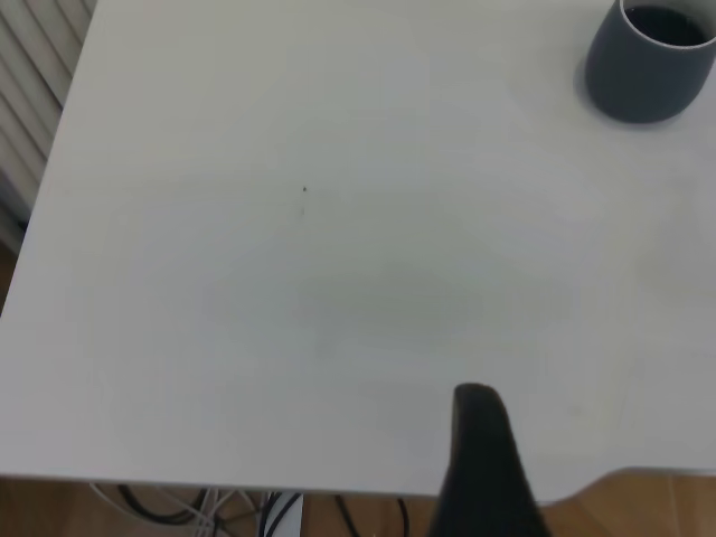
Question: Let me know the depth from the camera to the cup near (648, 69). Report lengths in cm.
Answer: 52.8 centimetres.

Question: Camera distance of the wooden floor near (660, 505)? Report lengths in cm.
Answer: 148.9 centimetres.

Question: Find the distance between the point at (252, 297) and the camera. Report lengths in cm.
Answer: 52.5 centimetres.

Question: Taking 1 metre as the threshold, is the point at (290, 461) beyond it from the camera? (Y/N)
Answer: N.

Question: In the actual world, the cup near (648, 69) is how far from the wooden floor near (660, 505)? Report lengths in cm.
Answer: 123.3 centimetres.

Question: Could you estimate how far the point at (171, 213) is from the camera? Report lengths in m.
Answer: 0.561 metres.

